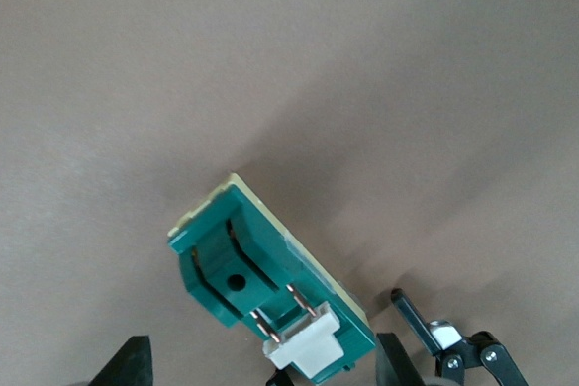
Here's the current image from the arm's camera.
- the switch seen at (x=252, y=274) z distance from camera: 17 cm.
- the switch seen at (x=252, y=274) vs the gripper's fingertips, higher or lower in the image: Higher.
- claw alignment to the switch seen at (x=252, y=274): Left 0 cm and up 3 cm.
